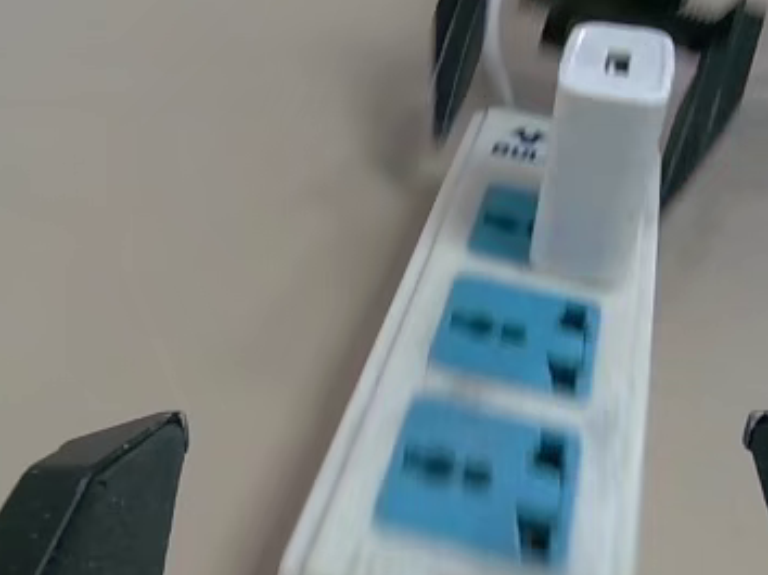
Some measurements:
Measured across, the charger comes to 2.3cm.
In the real world, the longest dimension of the charger is about 5.5cm.
Measured from the camera, the charger is 17.5cm away.
